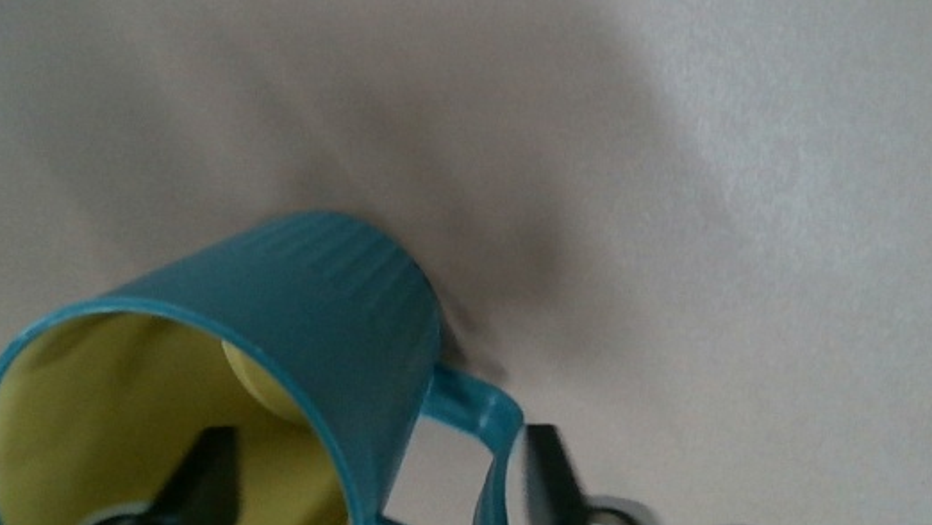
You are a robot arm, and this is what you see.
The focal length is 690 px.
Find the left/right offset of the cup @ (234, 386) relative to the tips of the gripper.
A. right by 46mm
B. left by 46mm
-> B.
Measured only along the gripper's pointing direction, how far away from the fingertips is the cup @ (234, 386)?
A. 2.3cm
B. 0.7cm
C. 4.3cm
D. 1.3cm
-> C.
